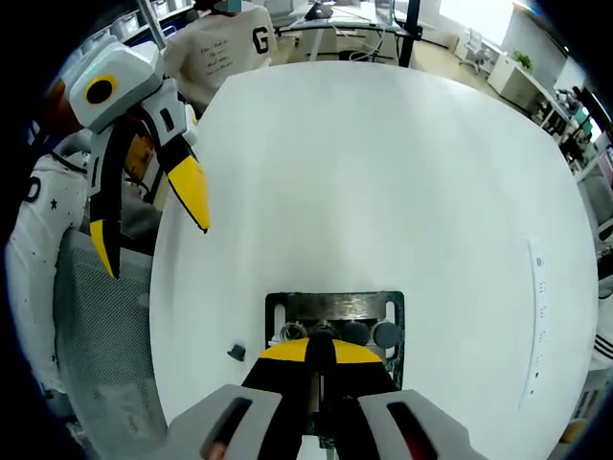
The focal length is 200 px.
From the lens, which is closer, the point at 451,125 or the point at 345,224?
the point at 345,224

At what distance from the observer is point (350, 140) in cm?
25.2

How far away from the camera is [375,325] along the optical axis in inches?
5.43

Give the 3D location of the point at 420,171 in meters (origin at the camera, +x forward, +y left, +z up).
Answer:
(0.233, -0.140, 0.096)

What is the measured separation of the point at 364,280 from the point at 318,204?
0.319ft

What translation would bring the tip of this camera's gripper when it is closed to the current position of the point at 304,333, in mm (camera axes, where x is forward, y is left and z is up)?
(17, 13, -6)

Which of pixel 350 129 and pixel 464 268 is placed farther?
pixel 350 129

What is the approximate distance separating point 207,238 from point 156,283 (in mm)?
106

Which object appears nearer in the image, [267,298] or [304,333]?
[304,333]

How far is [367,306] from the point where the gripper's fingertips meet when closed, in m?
0.046

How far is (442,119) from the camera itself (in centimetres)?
26.4

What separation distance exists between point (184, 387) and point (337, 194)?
1.047 feet

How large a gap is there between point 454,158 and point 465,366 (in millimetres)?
289

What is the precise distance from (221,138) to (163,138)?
0.208m

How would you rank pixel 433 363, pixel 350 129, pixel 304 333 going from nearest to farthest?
pixel 304 333 → pixel 433 363 → pixel 350 129

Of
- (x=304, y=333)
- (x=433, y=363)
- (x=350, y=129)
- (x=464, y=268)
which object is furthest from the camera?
(x=350, y=129)

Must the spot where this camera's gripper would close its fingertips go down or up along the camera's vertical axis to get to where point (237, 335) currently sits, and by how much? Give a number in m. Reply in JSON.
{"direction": "down", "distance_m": 0.038}

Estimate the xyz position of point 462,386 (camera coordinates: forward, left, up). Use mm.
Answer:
(150, -178, -175)

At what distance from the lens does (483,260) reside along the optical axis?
0.633 ft

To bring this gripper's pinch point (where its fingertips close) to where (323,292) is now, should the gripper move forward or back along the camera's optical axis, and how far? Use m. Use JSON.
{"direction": "forward", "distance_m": 0.074}

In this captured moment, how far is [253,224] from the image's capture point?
8.88 inches

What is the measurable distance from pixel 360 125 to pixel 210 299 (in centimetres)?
31.0

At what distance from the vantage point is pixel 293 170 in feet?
0.798

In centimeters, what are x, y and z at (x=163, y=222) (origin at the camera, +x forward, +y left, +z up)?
(23.8, 22.6, 3.0)

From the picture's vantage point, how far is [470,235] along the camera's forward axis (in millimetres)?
203

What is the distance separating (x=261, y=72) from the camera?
0.340 metres

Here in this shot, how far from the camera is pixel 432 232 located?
0.208 metres
